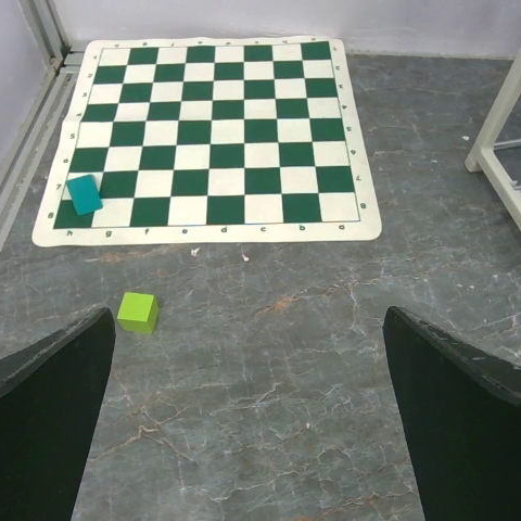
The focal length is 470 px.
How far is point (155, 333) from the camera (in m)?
0.391
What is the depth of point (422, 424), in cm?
11.7
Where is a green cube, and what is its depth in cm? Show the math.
Location: (137, 317)
Endpoints: (120, 308), (157, 317)
Size in pixels = sqrt((157 - 120)^2 + (317 - 308)^2) = 38 px
Actual size: about 3.0 cm
Distance = focal length * actual size / size in pixels = 470 * 3.0 / 38 = 37.1 cm
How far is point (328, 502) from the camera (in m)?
0.321
